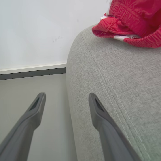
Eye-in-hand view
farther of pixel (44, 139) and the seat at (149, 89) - pixel (44, 139)
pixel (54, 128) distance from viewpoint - 41.0 cm
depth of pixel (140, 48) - 16.1 cm
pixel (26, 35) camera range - 48.2 cm
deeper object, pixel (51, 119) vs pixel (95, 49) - pixel (51, 119)
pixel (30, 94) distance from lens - 52.5 cm
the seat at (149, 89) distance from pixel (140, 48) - 7.0 cm
